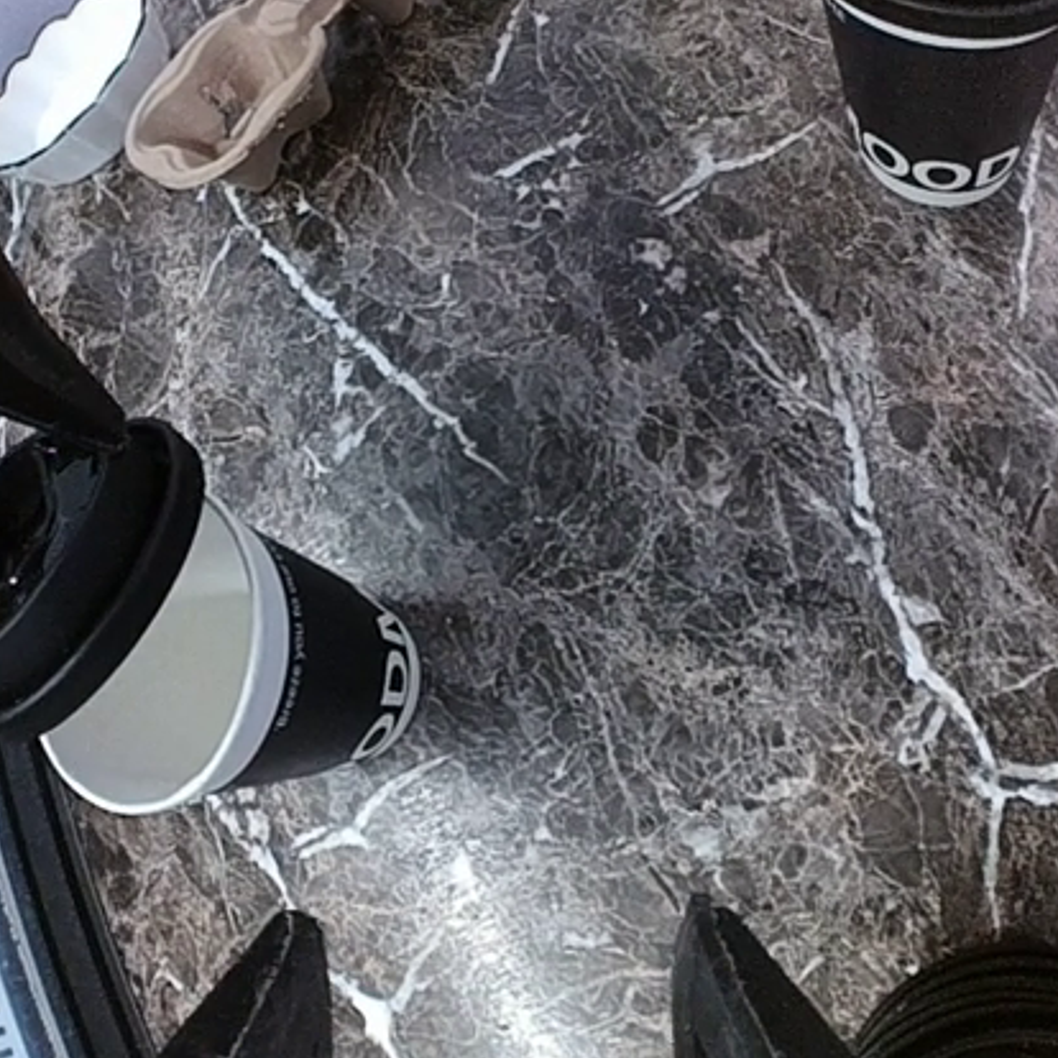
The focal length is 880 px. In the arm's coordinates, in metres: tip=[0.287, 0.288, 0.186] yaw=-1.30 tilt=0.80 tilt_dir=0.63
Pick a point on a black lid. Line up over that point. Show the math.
Black lid: at (77, 537)
Going straight down, the gripper lands at: (698, 830)
Offset right in the image ~ -0.101 m
Offset up in the image ~ 0.064 m
Image right, in the arm's axes = (cos(yaw), sin(yaw)) = (cos(-1.30), sin(-1.30)) = (0.267, -0.964)
Image up, in the arm's axes = (-sin(yaw), cos(yaw)) = (0.964, 0.267)
Move = offset right * image right + offset up * image up = -0.101 * (0.267, -0.964) + 0.064 * (0.964, 0.267) = (0.035, 0.114) m
Target = tip + move = (0.287, 0.288) + (0.035, 0.114) = (0.322, 0.402) m
Length of the move = sqrt(0.035**2 + 0.114**2) = 0.119 m
Already lined up (within 0.02 m)? 0.119 >= 0.02, so no
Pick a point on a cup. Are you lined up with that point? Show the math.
Cup: at (946, 14)
Going straight down, the gripper lands at: (698, 830)
Offset right in the image ~ 0.092 m
Offset up in the image ~ 0.187 m
Image right, in the arm's axes = (cos(yaw), sin(yaw)) = (cos(-1.30), sin(-1.30)) = (0.267, -0.964)
Image up, in the arm's axes = (-sin(yaw), cos(yaw)) = (0.964, 0.267)
Move = offset right * image right + offset up * image up = 0.092 * (0.267, -0.964) + 0.187 * (0.964, 0.267) = (0.205, -0.039) m
Target = tip + move = (0.287, 0.288) + (0.205, -0.039) = (0.492, 0.249) m
Length of the move = sqrt(0.205**2 + (-0.039)**2) = 0.209 m
Lined up (within 0.02 m)? 0.209 >= 0.02, so no
